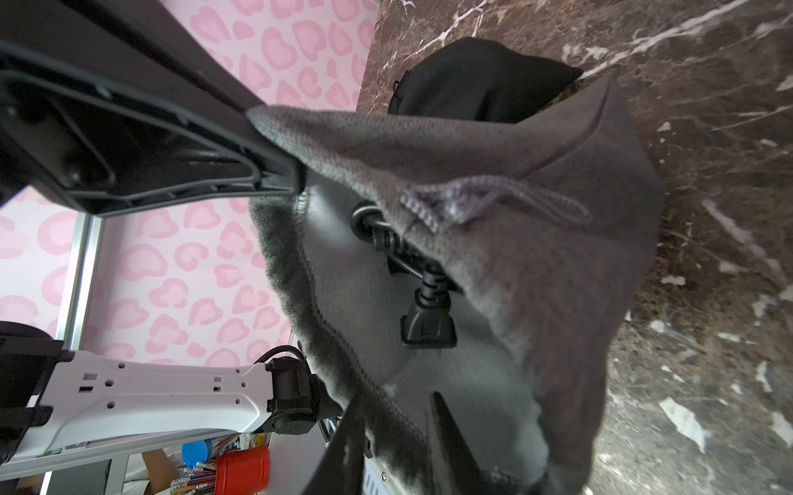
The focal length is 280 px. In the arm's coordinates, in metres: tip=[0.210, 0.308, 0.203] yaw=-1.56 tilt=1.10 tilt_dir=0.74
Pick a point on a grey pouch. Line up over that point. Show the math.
Grey pouch: pixel (461, 186)
Where the gripper would land: (602, 366)
Error right in the picture ≈ 0.043 m, after correcting for the viewing angle (in raw pixels, the point is left of the landing spot)
Error up in the picture ≈ 0.057 m
Picture right, in the arm's axes = (cos(yaw), sin(yaw)) = (cos(-1.56), sin(-1.56)) = (0.011, -1.000)
Picture up, in the arm's axes = (-sin(yaw), cos(yaw)) = (1.000, 0.011)
Move = error right × picture right + error up × picture up = 0.043 × (0.011, -1.000) + 0.057 × (1.000, 0.011) = (0.057, -0.042) m
Target = tip + move = (0.210, 0.308) + (0.057, -0.042) = (0.267, 0.266) m
Length of the move = √(0.057² + (-0.042)²) = 0.071 m
Lined up before moving (within 0.02 m)? 0.071 ≥ 0.02, so no
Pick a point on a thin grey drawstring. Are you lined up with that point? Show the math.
Thin grey drawstring: pixel (444, 205)
Where the gripper would land: (602, 366)
Error right in the picture ≈ 0.041 m, after correcting for the viewing angle (in raw pixels, the point is left of the landing spot)
Error up in the picture ≈ 0.052 m
Picture right, in the arm's axes = (cos(yaw), sin(yaw)) = (cos(-1.56), sin(-1.56)) = (0.011, -1.000)
Picture up, in the arm's axes = (-sin(yaw), cos(yaw)) = (1.000, 0.011)
Move = error right × picture right + error up × picture up = 0.041 × (0.011, -1.000) + 0.052 × (1.000, 0.011) = (0.052, -0.040) m
Target = tip + move = (0.210, 0.308) + (0.052, -0.040) = (0.262, 0.268) m
Length of the move = √(0.052² + (-0.040)²) = 0.066 m
Lined up (within 0.02 m)? 0.066 ≥ 0.02, so no
